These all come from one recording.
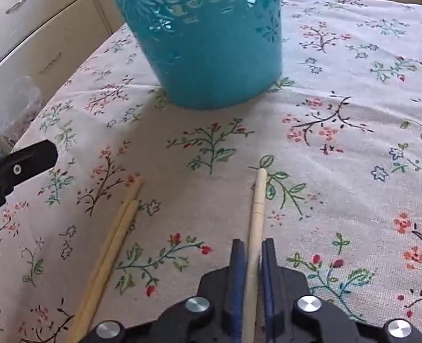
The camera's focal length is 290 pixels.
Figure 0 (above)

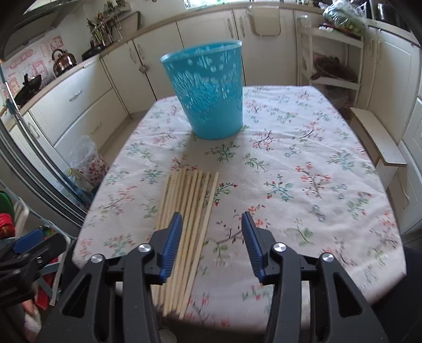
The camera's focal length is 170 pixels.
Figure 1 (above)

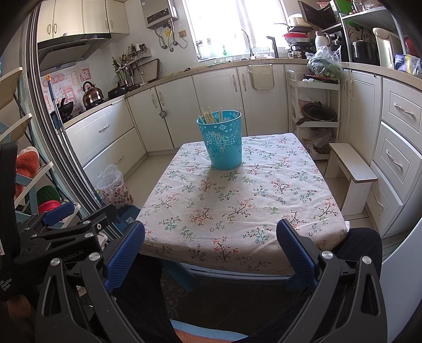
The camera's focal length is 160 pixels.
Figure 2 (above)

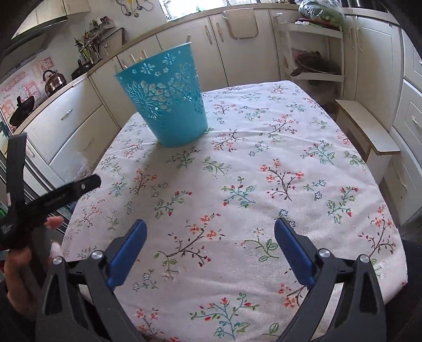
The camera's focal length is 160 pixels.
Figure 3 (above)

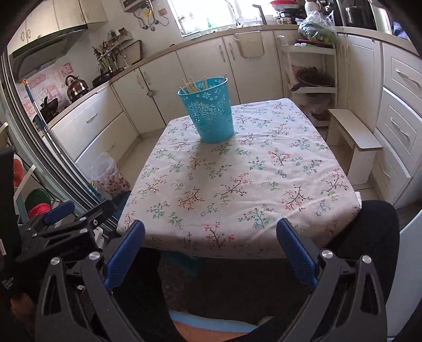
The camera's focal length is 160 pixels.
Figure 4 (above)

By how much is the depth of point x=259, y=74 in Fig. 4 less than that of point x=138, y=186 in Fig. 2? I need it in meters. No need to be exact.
0.33 m
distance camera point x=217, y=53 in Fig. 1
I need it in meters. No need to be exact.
~0.18 m
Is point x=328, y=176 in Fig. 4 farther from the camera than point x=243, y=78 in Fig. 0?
yep
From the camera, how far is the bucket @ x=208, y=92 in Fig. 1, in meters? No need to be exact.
~0.22 m
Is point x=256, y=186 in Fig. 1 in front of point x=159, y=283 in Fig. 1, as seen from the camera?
nope
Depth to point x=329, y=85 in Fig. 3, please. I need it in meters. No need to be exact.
~0.69 m
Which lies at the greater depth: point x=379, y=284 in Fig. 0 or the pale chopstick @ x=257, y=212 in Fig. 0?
the pale chopstick @ x=257, y=212 in Fig. 0
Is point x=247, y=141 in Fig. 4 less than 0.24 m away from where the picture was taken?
nope
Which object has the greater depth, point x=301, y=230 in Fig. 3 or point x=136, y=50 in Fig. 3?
point x=136, y=50 in Fig. 3
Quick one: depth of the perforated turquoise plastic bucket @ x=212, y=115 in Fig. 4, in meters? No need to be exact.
~0.38 m
